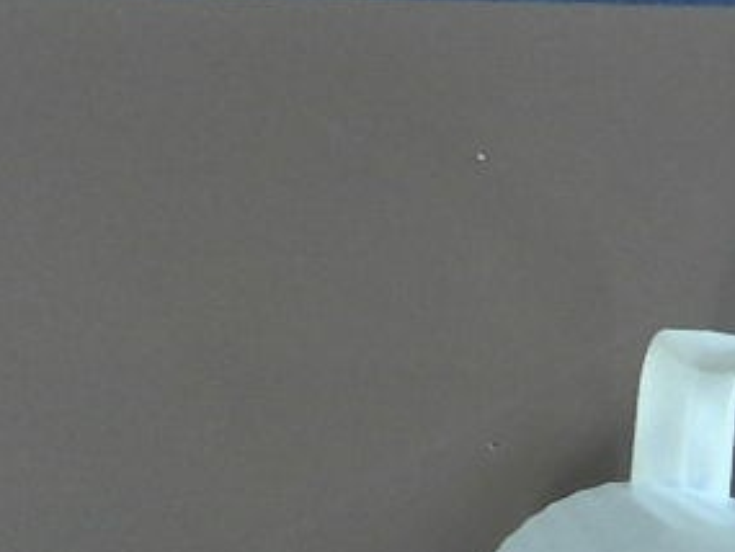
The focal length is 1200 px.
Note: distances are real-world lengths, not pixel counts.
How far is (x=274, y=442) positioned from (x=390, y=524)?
3.0cm

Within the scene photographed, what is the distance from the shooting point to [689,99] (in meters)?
0.24

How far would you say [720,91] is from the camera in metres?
0.24

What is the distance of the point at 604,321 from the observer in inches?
9.77

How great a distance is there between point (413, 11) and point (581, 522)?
0.11m

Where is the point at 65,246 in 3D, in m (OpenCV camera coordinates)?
(-0.063, -0.006, 0.252)

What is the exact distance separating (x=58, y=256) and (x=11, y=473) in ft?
0.15

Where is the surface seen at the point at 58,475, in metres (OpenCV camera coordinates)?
(-0.064, 0.042, 0.254)

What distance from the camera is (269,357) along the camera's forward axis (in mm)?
251

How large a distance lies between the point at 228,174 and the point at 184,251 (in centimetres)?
1.8

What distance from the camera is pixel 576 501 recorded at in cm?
24.3

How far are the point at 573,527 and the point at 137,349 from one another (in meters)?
0.10

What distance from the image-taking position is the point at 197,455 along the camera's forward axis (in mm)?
253

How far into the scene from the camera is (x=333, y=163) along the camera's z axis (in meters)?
0.25

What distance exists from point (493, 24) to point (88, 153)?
0.09 m

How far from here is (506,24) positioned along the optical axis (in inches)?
9.69

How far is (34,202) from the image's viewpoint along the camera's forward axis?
0.825 ft

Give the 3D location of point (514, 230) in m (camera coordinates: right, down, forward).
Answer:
(0.031, -0.009, 0.248)
